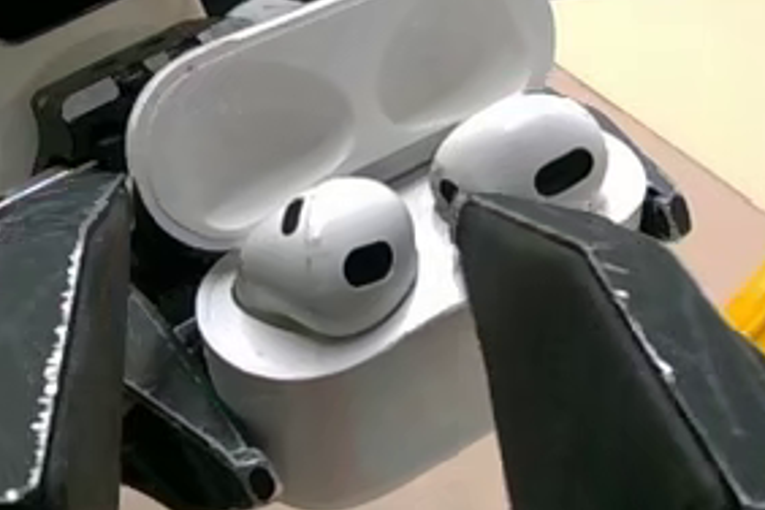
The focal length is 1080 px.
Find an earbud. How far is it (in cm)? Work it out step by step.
Location: (329, 267)
Endpoints: (254, 233), (414, 276)
Size in the image = sqrt((414 - 254)^2 + (276 - 233)^2) = 166 px
Physical size ≈ 1.8 cm
Depth = focal length * physical size / size in the image = 1080 * 1.8 / 166 = 11.7 cm
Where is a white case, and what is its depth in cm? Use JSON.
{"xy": [345, 88], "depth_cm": 12.4}
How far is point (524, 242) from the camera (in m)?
0.084
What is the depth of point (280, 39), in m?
0.118
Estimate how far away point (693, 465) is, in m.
0.061
